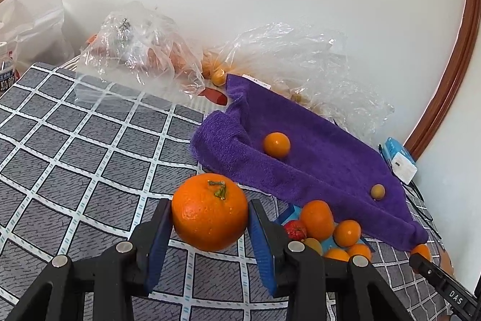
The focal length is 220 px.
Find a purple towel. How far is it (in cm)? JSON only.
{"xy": [328, 165], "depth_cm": 30.8}
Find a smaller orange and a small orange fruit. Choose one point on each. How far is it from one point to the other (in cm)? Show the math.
Smaller orange: pixel (276, 144), depth ≈ 25.3 cm
Small orange fruit: pixel (316, 215), depth ≈ 18.0 cm
Difference across the image ≈ 7.0 cm
Depth difference = 25.3 - 18.0 = 7.3 cm
Total distance = √(difference across the image² + depth difference²) = √(7.0² + 7.3²) = 10.1 cm
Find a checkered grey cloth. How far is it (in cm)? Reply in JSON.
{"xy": [49, 175], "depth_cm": 14.4}
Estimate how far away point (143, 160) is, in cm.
19.7
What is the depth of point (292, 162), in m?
0.275
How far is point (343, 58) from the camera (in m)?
0.428
